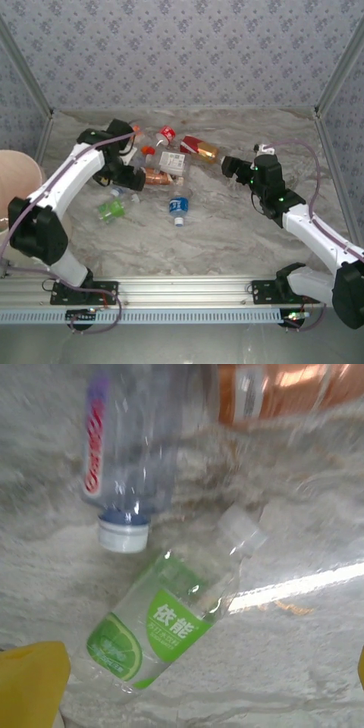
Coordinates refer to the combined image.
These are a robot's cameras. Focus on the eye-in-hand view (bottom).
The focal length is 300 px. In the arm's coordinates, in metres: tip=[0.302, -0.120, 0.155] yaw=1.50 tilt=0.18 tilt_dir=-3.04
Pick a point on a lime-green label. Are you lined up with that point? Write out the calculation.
Lime-green label: pixel (165, 622)
Spot straight below the gripper: (218, 544)
Gap right in the picture ≈ -0.033 m
Gap up in the picture ≈ -0.036 m
Picture right, in the arm's axes = (cos(yaw), sin(yaw)) = (cos(1.50), sin(1.50)) = (0.071, 0.997)
Picture up, in the arm's axes = (-sin(yaw), cos(yaw)) = (-0.997, 0.071)
Move = gap right · picture right + gap up · picture up = -0.033 · (0.071, 0.997) + (-0.036) · (-0.997, 0.071) = (0.034, -0.035) m
Target = tip + move = (0.302, -0.120) + (0.034, -0.035) = (0.336, -0.155) m
Length of the move = √(0.034² + (-0.035)²) = 0.049 m
Lined up (within 0.02 m)? 0.049 ≥ 0.02, so no
